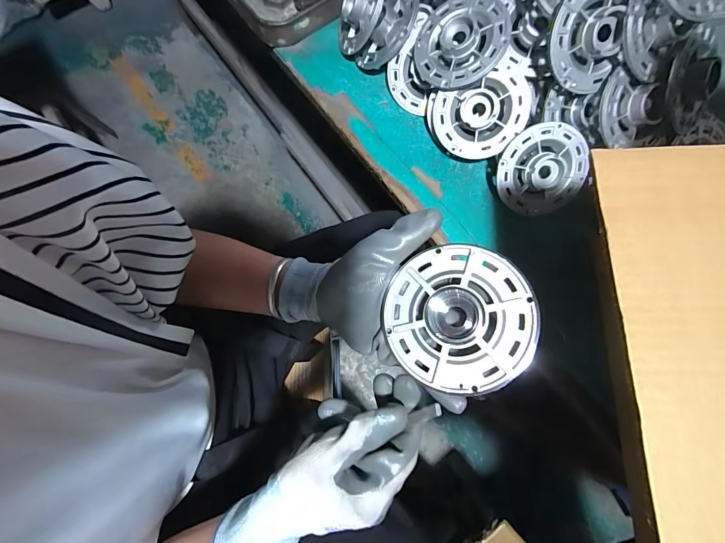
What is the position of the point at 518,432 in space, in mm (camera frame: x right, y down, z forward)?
(395, 408, 884)

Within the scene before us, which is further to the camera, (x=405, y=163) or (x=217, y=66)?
(x=217, y=66)

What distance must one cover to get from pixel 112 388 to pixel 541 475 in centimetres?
129.8

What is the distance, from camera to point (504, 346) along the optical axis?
247 millimetres

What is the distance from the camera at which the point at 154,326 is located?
0.28 meters

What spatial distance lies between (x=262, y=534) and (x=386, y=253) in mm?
216

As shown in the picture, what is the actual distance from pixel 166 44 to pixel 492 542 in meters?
1.83

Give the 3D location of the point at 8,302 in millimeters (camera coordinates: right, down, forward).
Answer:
(-175, 16, 173)

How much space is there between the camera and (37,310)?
18.6cm

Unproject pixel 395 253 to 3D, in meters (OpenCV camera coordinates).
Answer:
(0.026, -0.014, 0.275)

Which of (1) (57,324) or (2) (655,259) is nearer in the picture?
(1) (57,324)

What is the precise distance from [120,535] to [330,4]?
62.9cm

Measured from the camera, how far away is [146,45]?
134.8 centimetres

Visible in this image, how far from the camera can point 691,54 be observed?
0.37 m

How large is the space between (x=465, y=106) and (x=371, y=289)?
28.4 cm

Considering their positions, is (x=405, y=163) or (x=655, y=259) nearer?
(x=655, y=259)

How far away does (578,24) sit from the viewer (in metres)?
0.37

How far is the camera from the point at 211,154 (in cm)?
127.0

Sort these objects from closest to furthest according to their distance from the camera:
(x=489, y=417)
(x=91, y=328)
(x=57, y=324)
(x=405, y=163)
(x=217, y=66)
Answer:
(x=57, y=324) < (x=91, y=328) < (x=405, y=163) < (x=489, y=417) < (x=217, y=66)

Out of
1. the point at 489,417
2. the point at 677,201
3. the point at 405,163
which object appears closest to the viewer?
the point at 677,201

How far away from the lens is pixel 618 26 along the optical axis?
0.36 metres

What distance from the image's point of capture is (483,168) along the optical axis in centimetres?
47.2

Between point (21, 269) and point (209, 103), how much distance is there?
1342 mm
